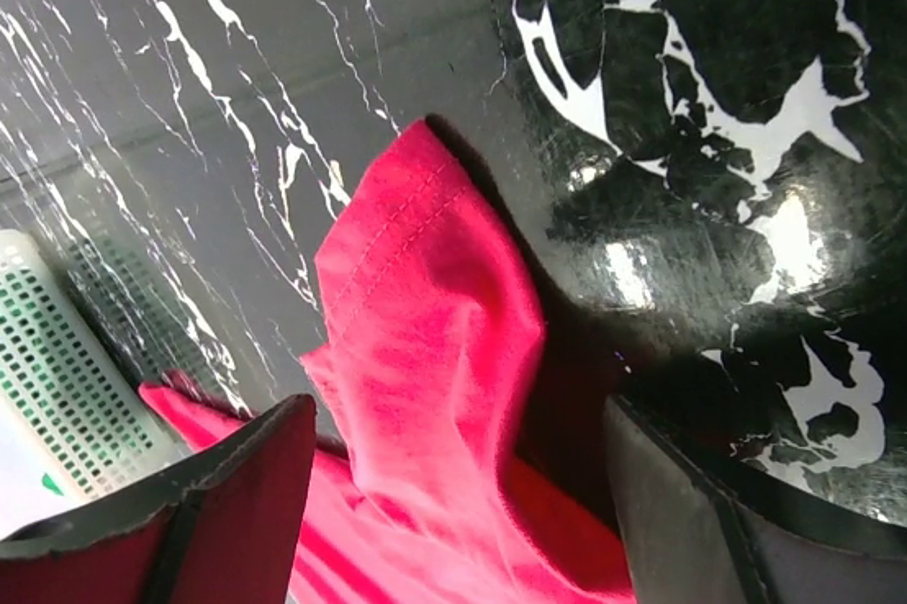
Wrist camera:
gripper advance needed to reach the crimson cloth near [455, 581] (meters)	0.014
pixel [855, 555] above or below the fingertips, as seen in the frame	below
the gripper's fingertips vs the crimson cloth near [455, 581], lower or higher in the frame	higher
